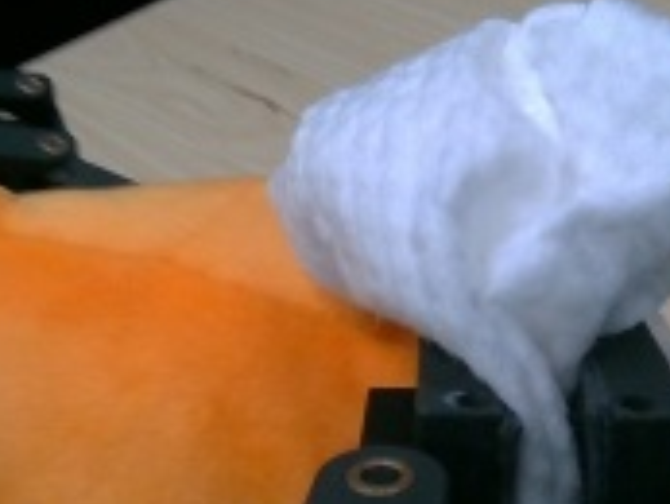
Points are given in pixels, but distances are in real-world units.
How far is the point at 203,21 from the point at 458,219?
487 mm

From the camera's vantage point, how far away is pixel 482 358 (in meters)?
0.083

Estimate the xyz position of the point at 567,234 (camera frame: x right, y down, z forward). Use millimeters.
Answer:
(23, -2, 83)

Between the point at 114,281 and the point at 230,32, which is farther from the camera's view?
the point at 230,32

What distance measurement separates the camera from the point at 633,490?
0.073 m

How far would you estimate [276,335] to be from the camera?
11.1 cm

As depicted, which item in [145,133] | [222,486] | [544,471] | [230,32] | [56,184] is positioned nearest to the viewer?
[544,471]

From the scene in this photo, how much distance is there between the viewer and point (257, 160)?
391 mm

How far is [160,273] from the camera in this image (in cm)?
12.0

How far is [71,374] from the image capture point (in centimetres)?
10.9

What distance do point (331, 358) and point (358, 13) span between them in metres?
0.418

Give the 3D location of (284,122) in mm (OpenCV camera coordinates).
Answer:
(-23, -62, 415)

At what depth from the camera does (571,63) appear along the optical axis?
3.53 inches

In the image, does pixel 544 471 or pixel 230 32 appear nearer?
pixel 544 471

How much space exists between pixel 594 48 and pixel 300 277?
0.160 ft

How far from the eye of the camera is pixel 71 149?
0.203 m

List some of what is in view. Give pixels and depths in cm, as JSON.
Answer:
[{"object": "tissue", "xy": [524, 180], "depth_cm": 8.5}, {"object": "plush toy", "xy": [137, 378], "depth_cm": 10.8}]
